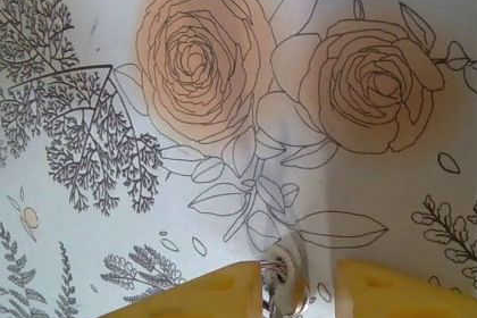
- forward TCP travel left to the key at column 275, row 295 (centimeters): 0.6
